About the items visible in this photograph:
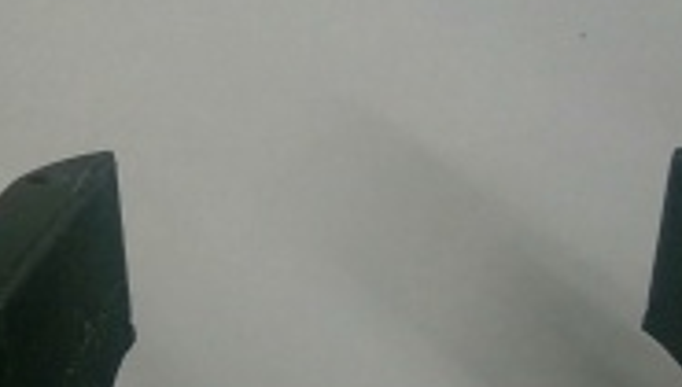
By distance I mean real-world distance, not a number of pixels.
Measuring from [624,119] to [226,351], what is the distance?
85 mm

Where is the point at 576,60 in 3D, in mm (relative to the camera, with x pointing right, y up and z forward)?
(45, 25, 155)

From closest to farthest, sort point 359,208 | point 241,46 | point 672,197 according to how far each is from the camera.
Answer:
point 672,197 < point 359,208 < point 241,46

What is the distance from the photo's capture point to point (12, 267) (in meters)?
0.074

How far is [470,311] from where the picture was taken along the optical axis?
14.1 cm

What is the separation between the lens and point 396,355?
5.56 inches

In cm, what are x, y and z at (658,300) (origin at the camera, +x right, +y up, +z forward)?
(4.2, -1.4, 10.5)

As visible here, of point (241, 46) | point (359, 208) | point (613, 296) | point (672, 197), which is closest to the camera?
point (672, 197)

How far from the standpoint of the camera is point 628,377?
0.128 metres

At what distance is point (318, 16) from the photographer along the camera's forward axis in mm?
177

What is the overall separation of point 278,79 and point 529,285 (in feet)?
0.230

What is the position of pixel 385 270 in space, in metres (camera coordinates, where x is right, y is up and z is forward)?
(0.008, -0.014, 0.148)

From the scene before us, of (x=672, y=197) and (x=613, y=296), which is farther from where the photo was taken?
(x=613, y=296)

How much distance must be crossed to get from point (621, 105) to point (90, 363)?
10.5 cm

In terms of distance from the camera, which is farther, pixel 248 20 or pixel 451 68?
pixel 248 20

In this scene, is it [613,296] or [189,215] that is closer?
[613,296]

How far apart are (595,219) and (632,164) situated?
0.49 inches

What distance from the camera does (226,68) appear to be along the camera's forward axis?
0.178 meters

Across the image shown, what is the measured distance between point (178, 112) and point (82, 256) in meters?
0.093

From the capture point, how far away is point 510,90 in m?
0.156

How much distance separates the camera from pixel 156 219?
16.8 cm

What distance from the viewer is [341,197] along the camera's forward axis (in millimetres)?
157

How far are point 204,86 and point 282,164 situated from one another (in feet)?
0.094
